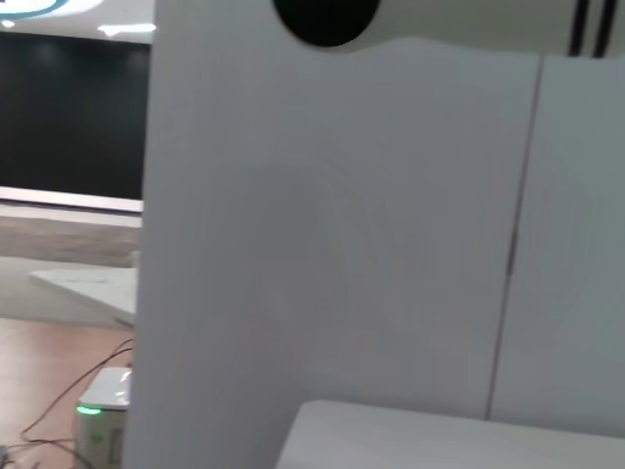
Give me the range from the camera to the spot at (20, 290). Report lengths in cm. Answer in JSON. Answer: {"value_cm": 384.2}
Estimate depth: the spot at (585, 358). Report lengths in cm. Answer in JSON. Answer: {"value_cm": 74.5}
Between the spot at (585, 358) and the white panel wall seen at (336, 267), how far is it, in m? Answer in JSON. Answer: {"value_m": 0.270}
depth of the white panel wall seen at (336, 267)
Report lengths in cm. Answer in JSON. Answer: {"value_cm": 76.7}
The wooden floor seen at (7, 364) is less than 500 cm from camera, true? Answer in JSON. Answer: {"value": true}
